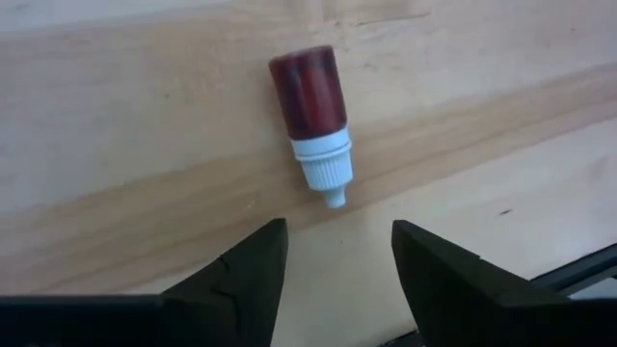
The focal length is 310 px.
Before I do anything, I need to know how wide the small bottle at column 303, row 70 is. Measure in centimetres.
1.7 centimetres
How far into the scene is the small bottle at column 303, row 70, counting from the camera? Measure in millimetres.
80 millimetres
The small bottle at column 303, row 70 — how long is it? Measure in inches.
1.8 inches
